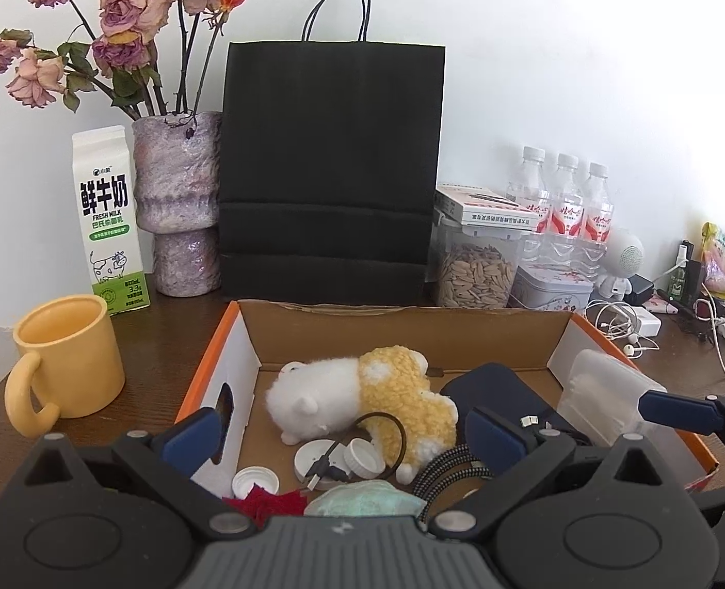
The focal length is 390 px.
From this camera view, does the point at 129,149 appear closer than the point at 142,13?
No

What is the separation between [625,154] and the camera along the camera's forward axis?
51.6 centimetres

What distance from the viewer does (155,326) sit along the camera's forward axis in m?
0.405

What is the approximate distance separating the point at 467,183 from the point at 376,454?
43.0 centimetres

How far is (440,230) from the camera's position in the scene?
18.26 inches

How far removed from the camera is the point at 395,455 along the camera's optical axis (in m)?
0.225

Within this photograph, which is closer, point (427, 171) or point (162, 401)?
point (162, 401)

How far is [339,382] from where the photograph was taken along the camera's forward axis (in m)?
0.262

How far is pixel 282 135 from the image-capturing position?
40.9 centimetres

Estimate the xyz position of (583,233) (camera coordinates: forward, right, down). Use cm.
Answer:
(52.5, 34.5, -9.8)

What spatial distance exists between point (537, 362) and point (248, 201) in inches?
14.62

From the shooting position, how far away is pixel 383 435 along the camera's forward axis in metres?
0.236

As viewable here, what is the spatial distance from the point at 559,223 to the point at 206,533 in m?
0.580

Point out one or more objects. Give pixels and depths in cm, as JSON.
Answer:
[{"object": "cardboard box", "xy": [397, 327], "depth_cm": 33.5}]

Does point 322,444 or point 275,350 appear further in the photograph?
point 275,350

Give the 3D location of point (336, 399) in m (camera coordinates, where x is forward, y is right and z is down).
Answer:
(0.254, -0.017, 0.071)

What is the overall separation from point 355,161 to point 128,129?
0.371m

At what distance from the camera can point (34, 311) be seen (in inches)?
10.14
